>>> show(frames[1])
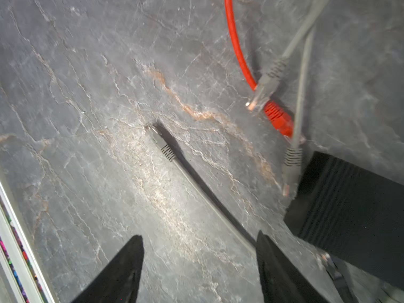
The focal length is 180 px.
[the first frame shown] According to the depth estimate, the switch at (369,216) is 139 millimeters from the camera.
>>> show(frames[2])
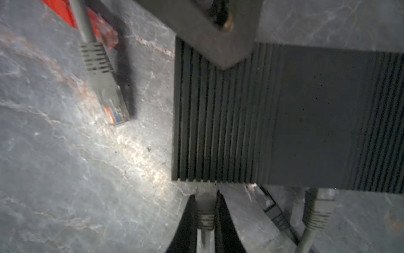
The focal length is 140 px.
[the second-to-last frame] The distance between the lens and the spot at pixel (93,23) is 194 millimeters.
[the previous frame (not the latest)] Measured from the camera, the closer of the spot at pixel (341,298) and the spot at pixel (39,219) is the spot at pixel (341,298).
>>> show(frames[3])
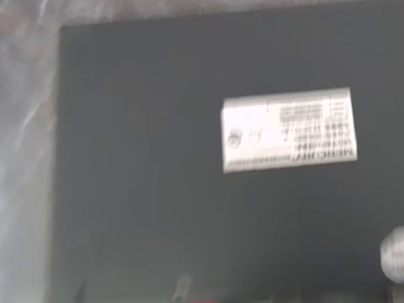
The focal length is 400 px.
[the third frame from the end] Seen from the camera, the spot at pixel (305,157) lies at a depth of 165 millimeters.
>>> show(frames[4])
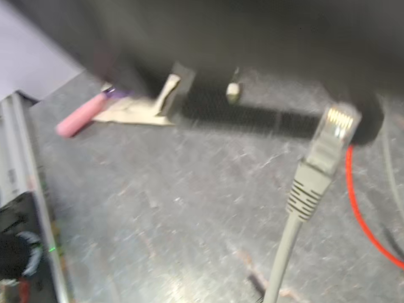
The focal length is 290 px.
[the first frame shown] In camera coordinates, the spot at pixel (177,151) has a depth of 187 millimeters.
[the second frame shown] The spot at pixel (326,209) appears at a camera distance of 87 millimeters.
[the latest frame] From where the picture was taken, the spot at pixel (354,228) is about 316 millimeters away.
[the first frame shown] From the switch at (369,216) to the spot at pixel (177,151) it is 165 millimeters.
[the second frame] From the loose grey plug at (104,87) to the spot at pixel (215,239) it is 99 millimeters.
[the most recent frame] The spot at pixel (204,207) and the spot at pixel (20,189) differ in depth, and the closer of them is the spot at pixel (204,207).
